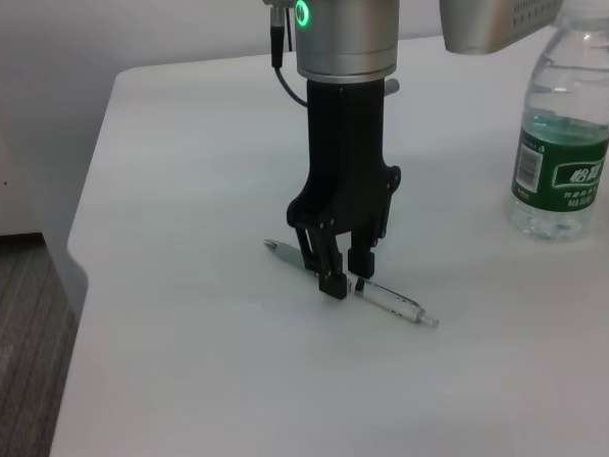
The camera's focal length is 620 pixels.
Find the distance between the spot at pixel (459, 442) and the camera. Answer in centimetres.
32.7
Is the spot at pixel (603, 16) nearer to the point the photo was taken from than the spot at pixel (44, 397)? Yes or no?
Yes.
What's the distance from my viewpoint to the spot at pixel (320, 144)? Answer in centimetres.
35.3
